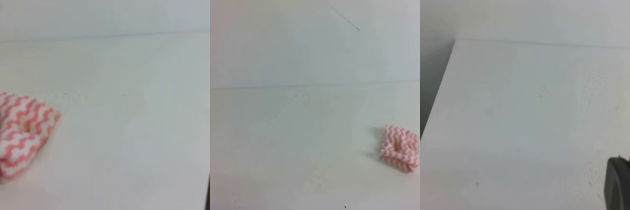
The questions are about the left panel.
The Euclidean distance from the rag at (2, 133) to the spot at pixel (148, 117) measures 18.3 centimetres.
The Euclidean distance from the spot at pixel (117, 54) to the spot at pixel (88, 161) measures 25.5 centimetres.
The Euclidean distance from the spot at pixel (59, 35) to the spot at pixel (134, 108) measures 25.4 centimetres.
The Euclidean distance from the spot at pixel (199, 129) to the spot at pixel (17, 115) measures 22.5 centimetres.
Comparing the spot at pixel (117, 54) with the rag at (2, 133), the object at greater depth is the spot at pixel (117, 54).
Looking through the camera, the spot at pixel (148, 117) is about 42.0 centimetres away.
